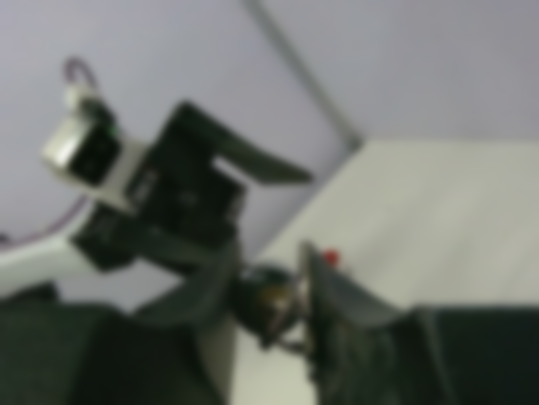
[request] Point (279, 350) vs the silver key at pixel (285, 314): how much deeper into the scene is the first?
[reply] ~0.504 m
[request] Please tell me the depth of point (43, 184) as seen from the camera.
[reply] ~0.751 m
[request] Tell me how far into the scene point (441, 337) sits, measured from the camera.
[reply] ~0.032 m
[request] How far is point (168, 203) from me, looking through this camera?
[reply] ~0.269 m
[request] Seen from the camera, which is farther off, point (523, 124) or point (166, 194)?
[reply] point (523, 124)
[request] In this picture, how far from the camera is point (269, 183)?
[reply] ~0.280 m
